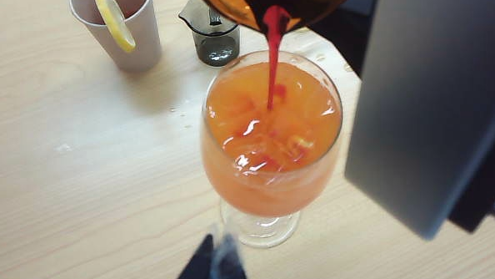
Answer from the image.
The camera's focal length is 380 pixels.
### Along the gripper's forward direction, how far do the fingertips have left to the lemon slice at pixel (114, 21)? I need it in meters. Leave out the unit.
0.228

### Does reaching the lemon slice at pixel (114, 21) mean moving the hand left or right?
left

